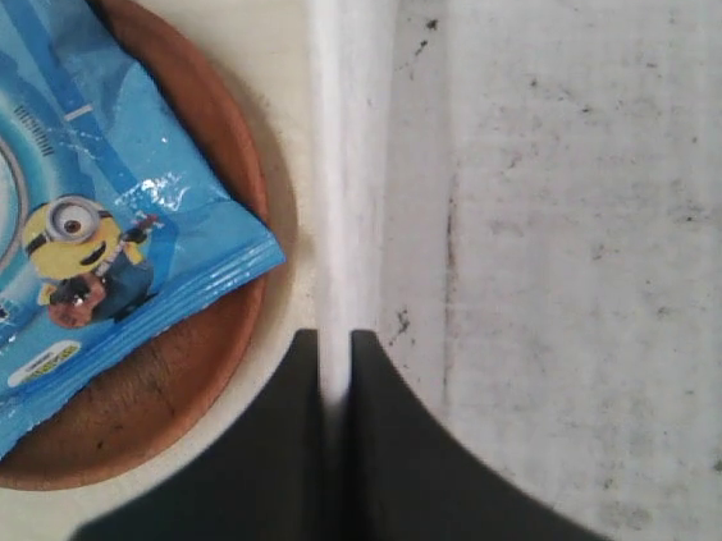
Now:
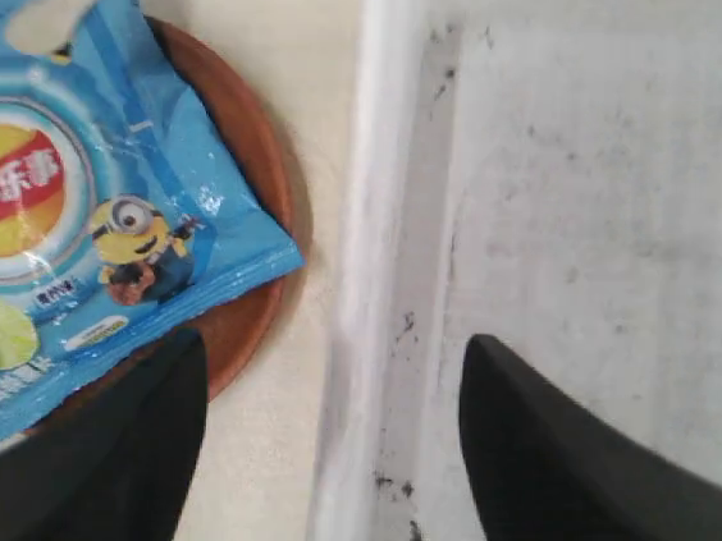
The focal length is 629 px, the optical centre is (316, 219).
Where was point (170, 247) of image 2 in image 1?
[122, 253]
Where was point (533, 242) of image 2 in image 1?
[550, 215]
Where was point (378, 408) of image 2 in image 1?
hidden
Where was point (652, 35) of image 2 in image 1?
out of view
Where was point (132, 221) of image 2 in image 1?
[76, 227]
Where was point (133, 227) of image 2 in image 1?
[77, 233]
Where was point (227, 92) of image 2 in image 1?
[178, 69]
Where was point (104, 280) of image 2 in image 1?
[44, 301]
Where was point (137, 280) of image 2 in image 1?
[83, 298]
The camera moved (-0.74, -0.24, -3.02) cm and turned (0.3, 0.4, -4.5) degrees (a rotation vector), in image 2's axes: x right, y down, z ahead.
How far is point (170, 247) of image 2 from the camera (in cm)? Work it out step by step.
In image 1: (122, 253)
Lens distortion: small
Corrected for the turn = (122, 253) rotated by (-0.3, -0.4, 4.5) degrees = (115, 241)
Shift in x = 115 - 170 = -55 px
Pixels from centre = 115 - 316 = -201 px
Depth = (focal length * move right - pixels from centre * move ahead) / shift = (629 * (-0.74) - (-201) * (-3.02)) / (-55) = (-465.46 - 607.02) / (-55) = -1072.48 / (-55) = 19.5 cm
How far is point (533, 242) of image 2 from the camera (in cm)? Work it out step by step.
In image 1: (550, 215)
Lens distortion: small
Corrected for the turn = (550, 215) rotated by (-0.3, -0.4, 4.5) degrees = (544, 236)
Shift in x = 544 - 533 = 11 px
Pixels from centre = 544 - 316 = 228 px
Depth = (focal length * move right - pixels from centre * move ahead) / shift = (629 * (-0.74) - 228 * (-3.02)) / 11 = (-465.46 - (-688.56)) / 11 = 223.1 / 11 = 20.3 cm
